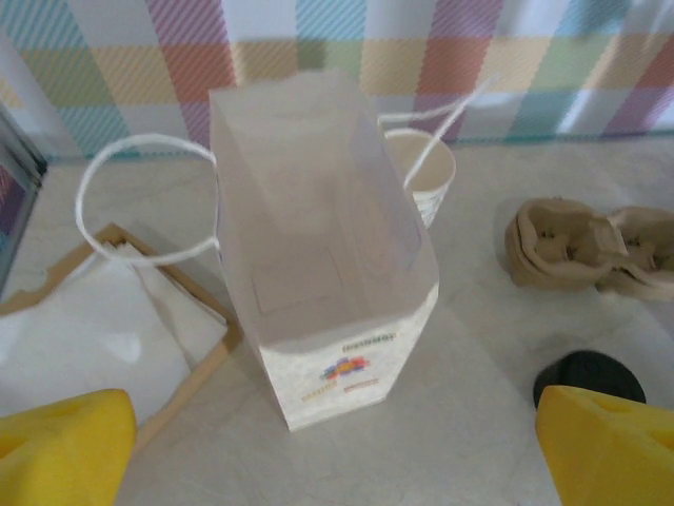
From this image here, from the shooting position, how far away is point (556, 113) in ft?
2.216

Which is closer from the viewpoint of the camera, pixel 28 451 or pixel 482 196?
pixel 28 451

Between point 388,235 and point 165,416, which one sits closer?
point 388,235

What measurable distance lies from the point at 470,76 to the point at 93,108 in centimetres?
54.9

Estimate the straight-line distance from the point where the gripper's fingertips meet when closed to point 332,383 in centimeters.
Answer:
26.0

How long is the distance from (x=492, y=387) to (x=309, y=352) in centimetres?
33.3

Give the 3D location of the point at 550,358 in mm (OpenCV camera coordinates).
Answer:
(262, 125, 490)

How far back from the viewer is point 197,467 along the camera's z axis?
16.49 inches

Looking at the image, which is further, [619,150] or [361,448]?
[619,150]

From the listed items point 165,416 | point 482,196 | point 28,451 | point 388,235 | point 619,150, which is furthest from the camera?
point 619,150

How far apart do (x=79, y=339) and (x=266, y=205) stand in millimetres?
255

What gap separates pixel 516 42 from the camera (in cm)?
56.5

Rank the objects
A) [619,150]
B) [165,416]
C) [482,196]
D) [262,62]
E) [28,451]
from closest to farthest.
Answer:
[28,451] → [165,416] → [262,62] → [482,196] → [619,150]

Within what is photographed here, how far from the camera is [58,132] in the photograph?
2.029 ft

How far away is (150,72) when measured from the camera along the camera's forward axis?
55.2 centimetres

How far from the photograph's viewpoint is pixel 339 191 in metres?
0.430

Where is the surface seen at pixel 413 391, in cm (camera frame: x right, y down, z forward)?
(9.3, 15.5, 46.5)

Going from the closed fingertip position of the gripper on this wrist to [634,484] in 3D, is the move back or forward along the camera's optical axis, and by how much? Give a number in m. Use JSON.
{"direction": "back", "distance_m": 0.028}

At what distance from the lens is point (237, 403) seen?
0.454m

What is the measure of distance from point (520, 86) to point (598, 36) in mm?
111

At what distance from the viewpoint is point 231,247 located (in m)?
0.273

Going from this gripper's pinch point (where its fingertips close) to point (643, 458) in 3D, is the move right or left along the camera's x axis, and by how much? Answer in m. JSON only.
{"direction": "right", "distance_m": 0.047}

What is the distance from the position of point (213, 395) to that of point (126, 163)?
39.4cm

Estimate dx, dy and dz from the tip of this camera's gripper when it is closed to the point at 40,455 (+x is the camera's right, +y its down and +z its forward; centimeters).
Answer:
(-4.7, -0.3, -2.8)

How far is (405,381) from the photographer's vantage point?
1.548ft

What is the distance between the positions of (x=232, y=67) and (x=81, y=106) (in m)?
0.228

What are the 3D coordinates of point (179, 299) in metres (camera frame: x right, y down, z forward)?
(-0.180, 0.054, 0.491)
